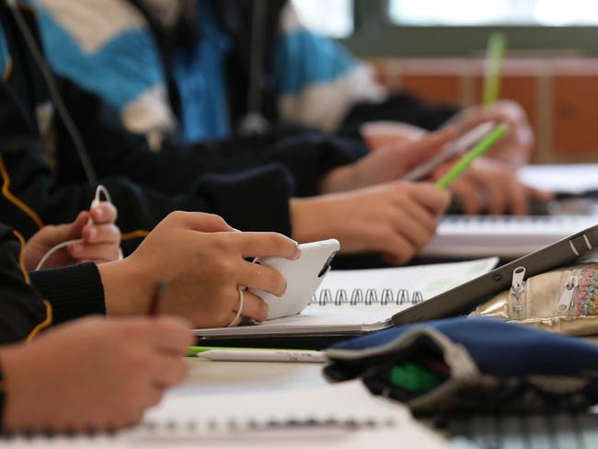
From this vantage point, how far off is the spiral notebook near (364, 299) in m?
1.53 metres
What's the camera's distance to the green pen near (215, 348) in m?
1.40 metres
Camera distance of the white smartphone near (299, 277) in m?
1.44 metres
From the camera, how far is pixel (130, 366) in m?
1.15 metres
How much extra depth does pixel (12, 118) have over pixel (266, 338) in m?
0.42 metres
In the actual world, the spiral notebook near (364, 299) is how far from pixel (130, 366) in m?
0.42 metres
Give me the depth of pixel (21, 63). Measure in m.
1.96 metres
